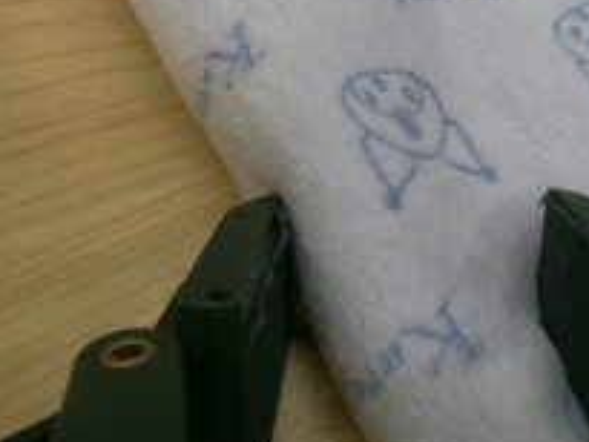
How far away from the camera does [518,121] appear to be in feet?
0.322

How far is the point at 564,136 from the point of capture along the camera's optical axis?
0.097m

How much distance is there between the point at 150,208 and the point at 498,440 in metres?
0.073

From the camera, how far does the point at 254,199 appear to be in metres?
0.093

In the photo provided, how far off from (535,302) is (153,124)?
0.081 meters

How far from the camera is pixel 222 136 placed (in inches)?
3.98

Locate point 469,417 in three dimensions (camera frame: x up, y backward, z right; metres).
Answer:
(-0.025, -0.077, 0.022)

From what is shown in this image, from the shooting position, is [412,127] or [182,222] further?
[182,222]

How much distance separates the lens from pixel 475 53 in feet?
0.338

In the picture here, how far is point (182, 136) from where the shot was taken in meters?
0.127

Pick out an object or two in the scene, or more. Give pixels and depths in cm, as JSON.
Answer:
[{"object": "flat towel", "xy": [547, 50], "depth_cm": 10.5}]

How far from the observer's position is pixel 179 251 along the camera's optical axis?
11.5 cm

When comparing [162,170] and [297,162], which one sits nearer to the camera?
[297,162]

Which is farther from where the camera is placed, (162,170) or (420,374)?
(162,170)

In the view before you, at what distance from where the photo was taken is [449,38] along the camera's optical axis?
10.3 centimetres

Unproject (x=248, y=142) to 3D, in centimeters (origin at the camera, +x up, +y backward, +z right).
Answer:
(1.2, -9.6, -0.7)

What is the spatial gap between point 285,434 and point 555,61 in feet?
0.253

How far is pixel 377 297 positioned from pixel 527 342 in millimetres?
22
